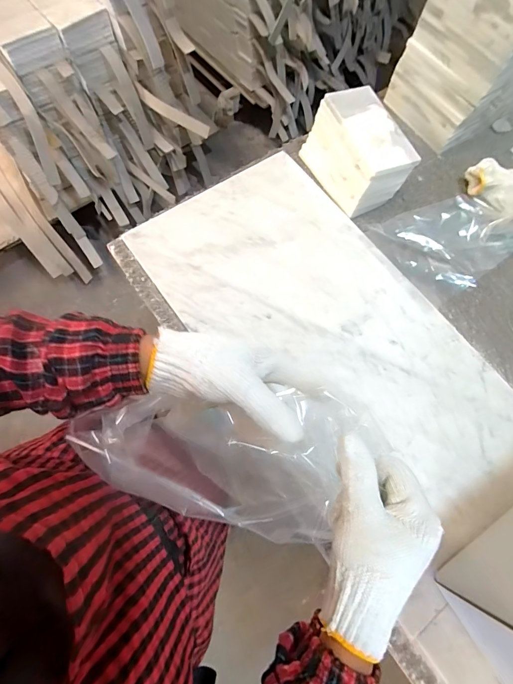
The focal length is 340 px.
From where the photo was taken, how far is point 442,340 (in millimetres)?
484

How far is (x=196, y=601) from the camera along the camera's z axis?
1.135 ft

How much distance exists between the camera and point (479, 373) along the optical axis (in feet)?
1.547

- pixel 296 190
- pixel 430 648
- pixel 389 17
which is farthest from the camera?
pixel 389 17

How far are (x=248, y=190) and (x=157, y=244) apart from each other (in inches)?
6.64

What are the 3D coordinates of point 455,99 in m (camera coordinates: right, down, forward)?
(0.322, -0.392, 0.557)

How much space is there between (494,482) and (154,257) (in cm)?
53.4

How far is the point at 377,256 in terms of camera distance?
1.716 feet

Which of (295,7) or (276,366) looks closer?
(276,366)

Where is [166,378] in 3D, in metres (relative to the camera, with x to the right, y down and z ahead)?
(-0.072, 0.029, 0.273)

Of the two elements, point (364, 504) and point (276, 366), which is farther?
point (276, 366)

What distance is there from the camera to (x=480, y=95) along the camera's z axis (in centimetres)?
52.0

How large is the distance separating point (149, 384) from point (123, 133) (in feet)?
4.091

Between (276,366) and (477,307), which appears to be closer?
(276,366)

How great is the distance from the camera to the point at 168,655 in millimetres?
212

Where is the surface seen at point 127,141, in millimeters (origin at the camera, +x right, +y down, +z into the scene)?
(-458, -714, 1225)

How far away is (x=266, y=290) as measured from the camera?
488mm

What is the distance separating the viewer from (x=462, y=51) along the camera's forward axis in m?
0.505

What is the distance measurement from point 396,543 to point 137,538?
18.9 cm

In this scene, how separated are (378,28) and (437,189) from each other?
155.1 cm

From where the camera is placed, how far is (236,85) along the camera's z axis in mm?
1525

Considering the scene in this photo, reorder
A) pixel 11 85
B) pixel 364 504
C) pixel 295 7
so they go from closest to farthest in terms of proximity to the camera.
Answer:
pixel 364 504, pixel 11 85, pixel 295 7

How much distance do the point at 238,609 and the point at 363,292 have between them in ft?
3.232
